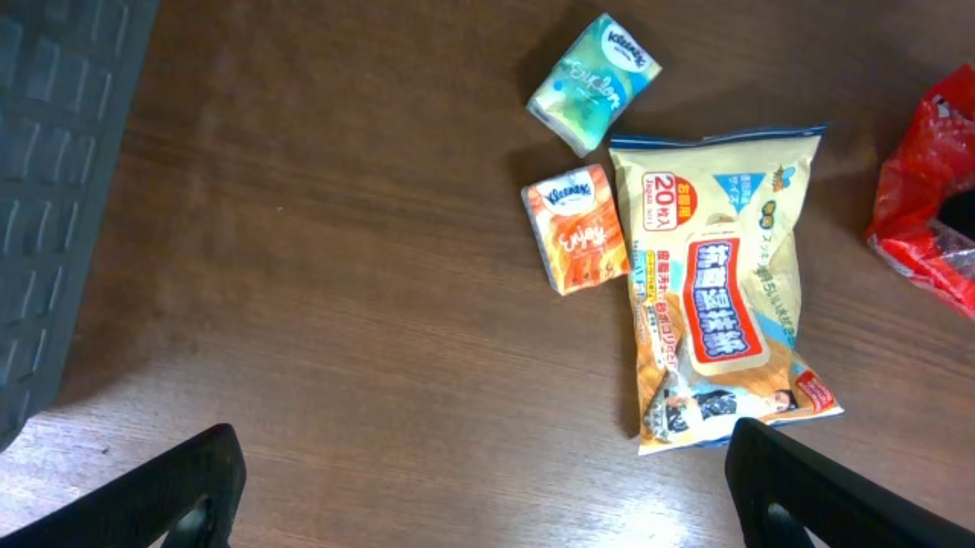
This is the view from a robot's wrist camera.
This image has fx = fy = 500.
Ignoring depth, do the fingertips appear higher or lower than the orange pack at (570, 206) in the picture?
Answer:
Lower
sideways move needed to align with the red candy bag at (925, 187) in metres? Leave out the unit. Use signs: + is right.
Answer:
+0.295
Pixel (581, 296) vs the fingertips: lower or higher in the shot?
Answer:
Higher
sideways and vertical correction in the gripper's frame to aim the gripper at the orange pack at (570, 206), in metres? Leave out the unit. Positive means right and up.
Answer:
+0.051, -0.026
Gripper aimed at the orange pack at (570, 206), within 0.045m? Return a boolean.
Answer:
False
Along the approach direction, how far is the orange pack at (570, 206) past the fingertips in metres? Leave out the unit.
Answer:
0.227
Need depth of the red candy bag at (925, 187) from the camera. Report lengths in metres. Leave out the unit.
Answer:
0.331
